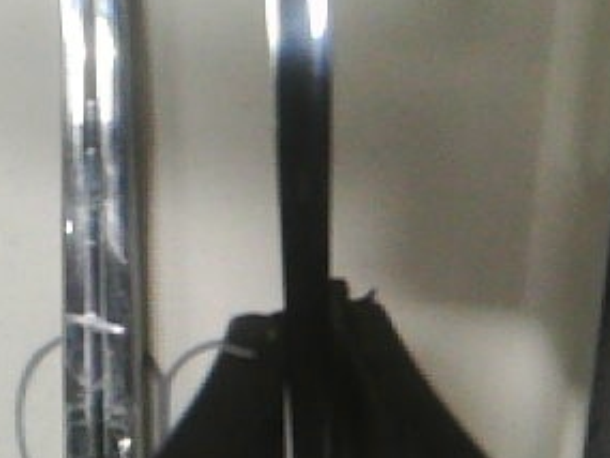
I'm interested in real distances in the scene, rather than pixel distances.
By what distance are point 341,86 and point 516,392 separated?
0.054m

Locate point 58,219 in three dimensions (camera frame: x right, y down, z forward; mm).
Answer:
(-38, -2, 163)

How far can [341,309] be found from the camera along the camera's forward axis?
4.51 inches

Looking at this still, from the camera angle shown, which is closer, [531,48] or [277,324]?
[277,324]

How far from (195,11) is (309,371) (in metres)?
0.061

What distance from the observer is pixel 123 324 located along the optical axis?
16.8 centimetres

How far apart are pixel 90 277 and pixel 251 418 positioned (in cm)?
8.0

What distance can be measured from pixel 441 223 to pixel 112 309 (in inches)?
2.09

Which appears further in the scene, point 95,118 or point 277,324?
point 95,118

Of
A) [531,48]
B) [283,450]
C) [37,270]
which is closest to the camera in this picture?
[283,450]

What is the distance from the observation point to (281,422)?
10.0 centimetres

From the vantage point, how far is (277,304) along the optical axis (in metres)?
0.164

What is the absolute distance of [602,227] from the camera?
0.502 ft

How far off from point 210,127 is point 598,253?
0.194 ft

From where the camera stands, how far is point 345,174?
0.154 m

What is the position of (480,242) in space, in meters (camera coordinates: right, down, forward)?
(0.026, 0.002, 0.156)

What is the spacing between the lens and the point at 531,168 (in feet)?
0.493

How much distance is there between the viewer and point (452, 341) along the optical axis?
0.532 ft

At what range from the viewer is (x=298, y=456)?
11.5 cm

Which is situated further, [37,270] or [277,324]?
[37,270]

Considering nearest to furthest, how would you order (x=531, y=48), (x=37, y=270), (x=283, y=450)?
(x=283, y=450)
(x=531, y=48)
(x=37, y=270)

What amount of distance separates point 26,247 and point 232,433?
8.6cm

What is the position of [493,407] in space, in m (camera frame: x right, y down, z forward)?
(0.029, 0.027, 0.165)
